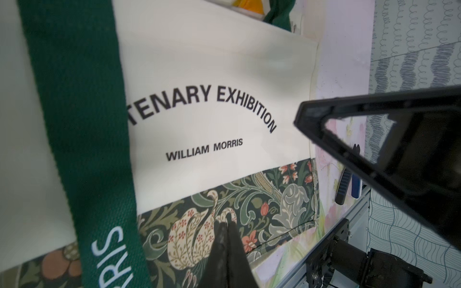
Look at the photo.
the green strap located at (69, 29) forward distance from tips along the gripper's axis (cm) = 3
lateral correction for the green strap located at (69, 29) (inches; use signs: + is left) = 3
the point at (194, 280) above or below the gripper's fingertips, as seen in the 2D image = below
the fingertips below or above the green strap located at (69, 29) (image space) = below
